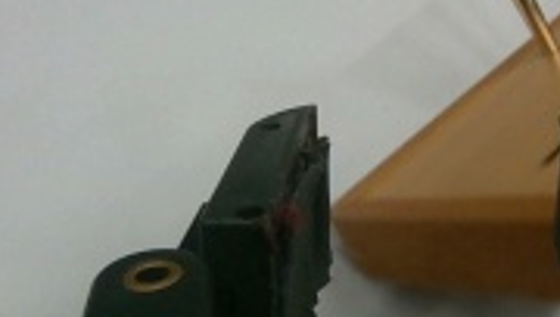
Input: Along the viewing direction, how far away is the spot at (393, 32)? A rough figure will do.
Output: 231 millimeters
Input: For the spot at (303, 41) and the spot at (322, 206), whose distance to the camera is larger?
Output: the spot at (303, 41)
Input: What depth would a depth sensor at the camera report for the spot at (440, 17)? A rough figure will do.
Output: 238 millimeters
